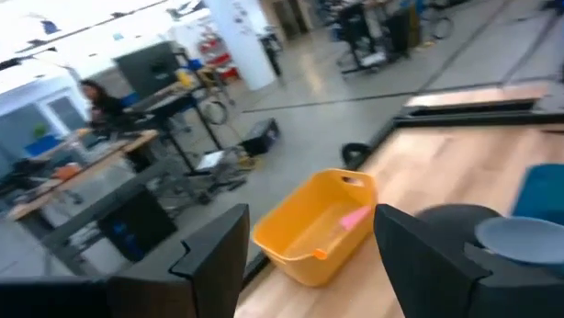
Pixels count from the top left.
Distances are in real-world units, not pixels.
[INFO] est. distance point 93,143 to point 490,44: 4.27 m
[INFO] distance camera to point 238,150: 3.70 m
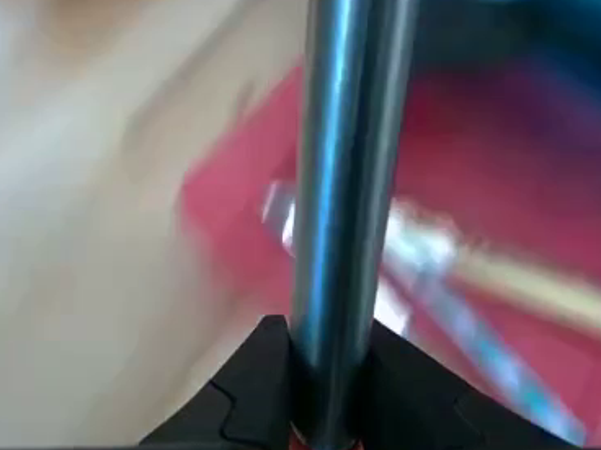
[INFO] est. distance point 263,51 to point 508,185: 0.18 m
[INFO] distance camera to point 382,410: 0.08 m
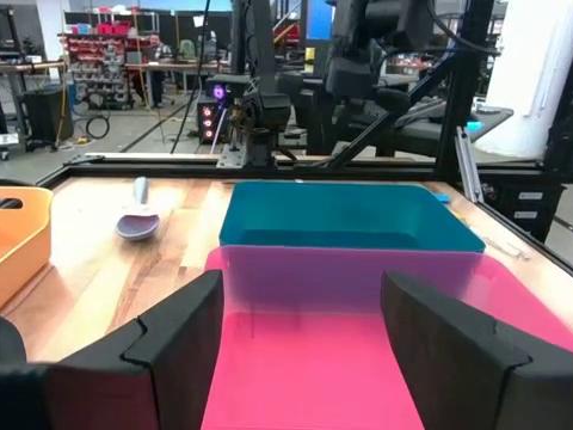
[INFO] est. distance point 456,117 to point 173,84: 3.79 m
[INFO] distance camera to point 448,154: 0.72 m
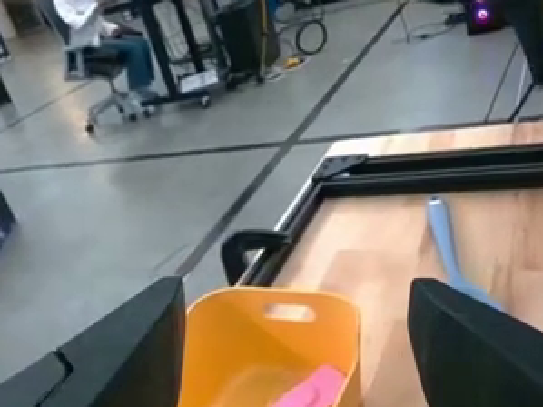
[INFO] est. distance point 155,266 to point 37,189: 1.67 m
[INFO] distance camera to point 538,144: 0.70 m
